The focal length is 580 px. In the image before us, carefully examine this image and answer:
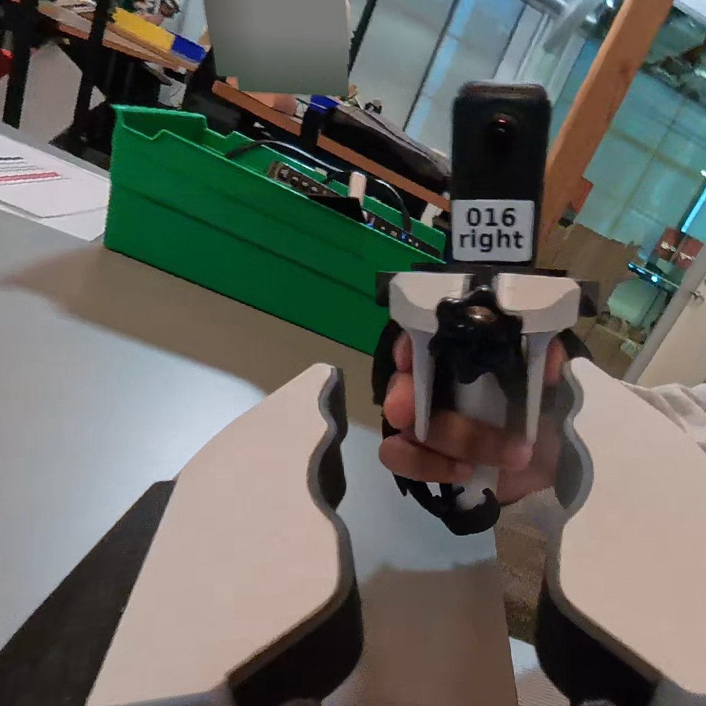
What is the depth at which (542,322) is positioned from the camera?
0.530ft

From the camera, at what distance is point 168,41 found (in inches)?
168.69

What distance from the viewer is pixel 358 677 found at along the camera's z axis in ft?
0.665

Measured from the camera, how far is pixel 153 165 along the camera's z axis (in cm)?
46.8

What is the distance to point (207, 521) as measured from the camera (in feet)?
0.286

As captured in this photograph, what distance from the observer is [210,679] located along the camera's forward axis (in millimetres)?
64

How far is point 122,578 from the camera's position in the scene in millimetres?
80

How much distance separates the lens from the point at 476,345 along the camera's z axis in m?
0.144

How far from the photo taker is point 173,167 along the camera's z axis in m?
0.467
